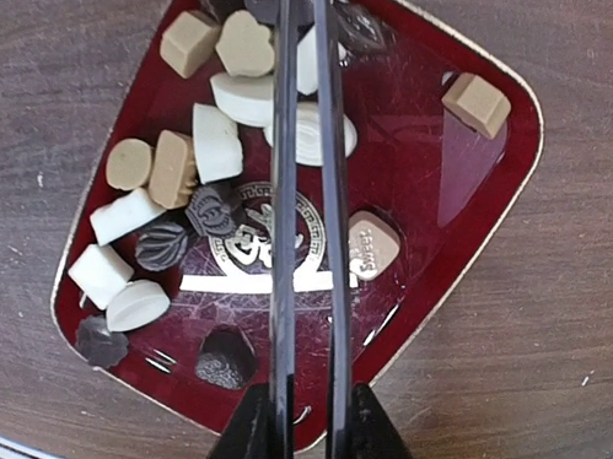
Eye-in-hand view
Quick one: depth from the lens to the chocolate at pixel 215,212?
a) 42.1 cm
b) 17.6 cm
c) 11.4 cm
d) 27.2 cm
b
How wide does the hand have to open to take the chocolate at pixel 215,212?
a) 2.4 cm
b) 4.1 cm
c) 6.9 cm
a
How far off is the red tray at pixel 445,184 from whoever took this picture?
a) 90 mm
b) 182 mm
b
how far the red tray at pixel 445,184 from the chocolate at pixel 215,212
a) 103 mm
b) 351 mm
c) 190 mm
a
